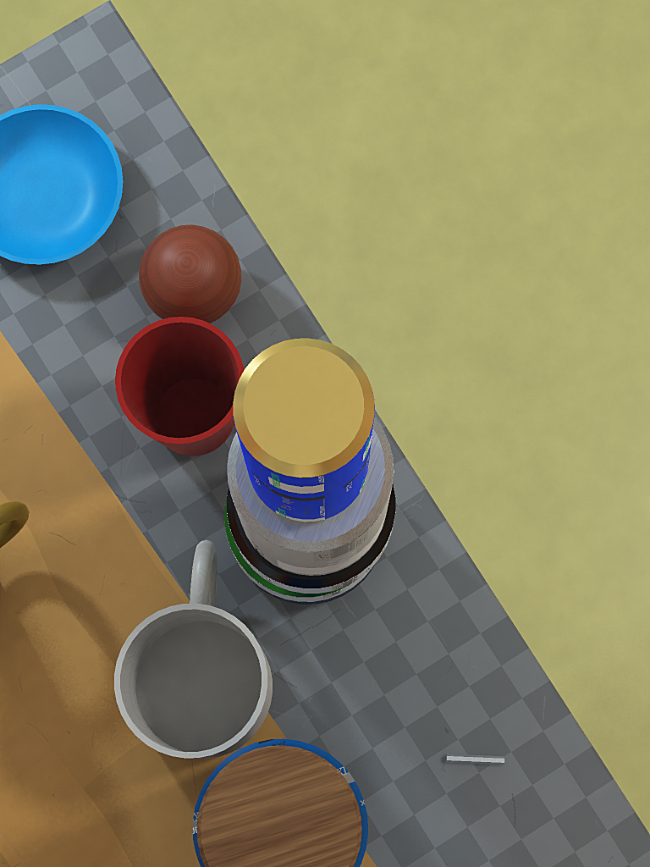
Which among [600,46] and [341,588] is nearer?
[341,588]

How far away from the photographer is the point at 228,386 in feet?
3.326

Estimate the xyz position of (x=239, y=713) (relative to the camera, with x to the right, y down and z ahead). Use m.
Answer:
(-0.047, 0.152, 1.013)

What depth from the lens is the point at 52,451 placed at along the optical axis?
3.423 ft

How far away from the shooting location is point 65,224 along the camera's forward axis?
3.487ft

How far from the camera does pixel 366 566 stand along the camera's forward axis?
36.60 inches

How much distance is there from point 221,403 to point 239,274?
0.074 meters

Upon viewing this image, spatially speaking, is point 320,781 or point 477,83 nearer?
point 320,781

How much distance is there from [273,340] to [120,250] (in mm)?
103

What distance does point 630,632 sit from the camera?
1808mm

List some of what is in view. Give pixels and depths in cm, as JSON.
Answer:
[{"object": "cup", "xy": [180, 383], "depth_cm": 104.6}]

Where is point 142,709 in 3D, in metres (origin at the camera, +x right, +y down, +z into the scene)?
(-0.099, 0.150, 1.014)

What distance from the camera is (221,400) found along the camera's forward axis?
1044 millimetres

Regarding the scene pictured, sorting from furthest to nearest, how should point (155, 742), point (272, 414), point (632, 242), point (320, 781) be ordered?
point (632, 242) → point (155, 742) → point (320, 781) → point (272, 414)

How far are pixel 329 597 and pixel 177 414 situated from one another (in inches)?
5.62

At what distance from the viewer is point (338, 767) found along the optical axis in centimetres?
88.4

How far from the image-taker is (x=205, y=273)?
100.5cm

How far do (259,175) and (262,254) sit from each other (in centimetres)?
84.4
